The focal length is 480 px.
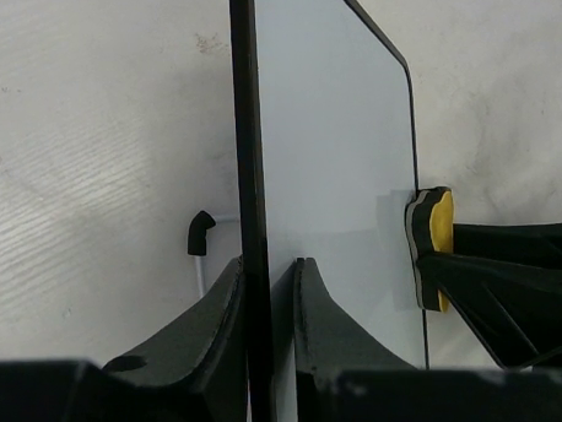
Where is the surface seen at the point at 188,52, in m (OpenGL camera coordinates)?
(-0.055, 0.094, -0.286)

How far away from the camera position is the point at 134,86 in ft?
0.90

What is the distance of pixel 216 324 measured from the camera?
0.308ft

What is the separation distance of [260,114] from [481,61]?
0.30 m

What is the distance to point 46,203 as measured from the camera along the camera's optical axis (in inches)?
10.07

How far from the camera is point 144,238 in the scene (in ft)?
0.89

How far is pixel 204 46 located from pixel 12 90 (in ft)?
0.35

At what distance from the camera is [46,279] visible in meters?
0.25

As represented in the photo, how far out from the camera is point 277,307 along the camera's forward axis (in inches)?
5.12

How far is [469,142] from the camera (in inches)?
14.01

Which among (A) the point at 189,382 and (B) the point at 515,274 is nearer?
(A) the point at 189,382

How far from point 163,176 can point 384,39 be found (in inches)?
5.61

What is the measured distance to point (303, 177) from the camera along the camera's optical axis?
0.502 feet

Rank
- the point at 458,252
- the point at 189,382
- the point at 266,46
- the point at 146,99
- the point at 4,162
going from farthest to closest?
the point at 458,252 > the point at 146,99 > the point at 4,162 > the point at 266,46 > the point at 189,382

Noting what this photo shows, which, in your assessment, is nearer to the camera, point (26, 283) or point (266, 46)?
point (266, 46)

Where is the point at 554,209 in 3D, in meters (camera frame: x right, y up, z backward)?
(0.221, 0.002, -0.383)

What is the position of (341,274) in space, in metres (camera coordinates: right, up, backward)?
(0.023, -0.024, -0.182)

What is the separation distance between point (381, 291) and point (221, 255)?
0.333 feet

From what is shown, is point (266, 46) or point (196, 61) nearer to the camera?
point (266, 46)

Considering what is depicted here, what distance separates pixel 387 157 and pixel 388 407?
226mm

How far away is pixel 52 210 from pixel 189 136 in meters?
0.09

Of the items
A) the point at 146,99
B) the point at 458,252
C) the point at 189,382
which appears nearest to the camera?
the point at 189,382

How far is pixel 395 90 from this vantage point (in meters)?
0.27
